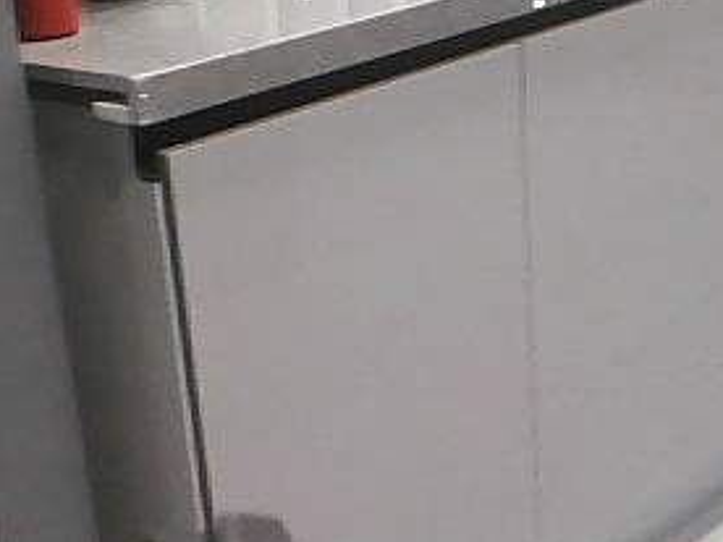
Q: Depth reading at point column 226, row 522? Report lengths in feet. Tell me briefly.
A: Maybe 0.4 ft.
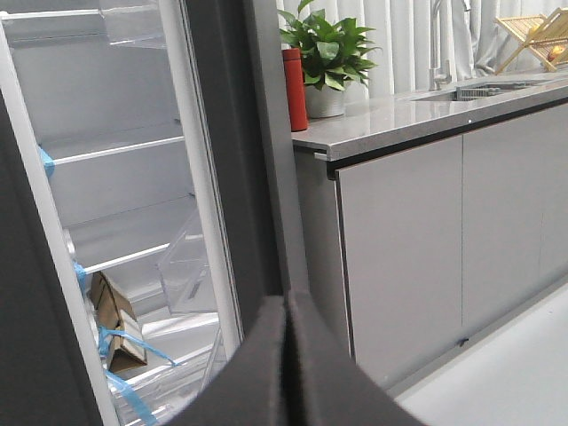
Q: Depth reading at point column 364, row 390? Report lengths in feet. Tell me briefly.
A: Maybe 0.2 ft.
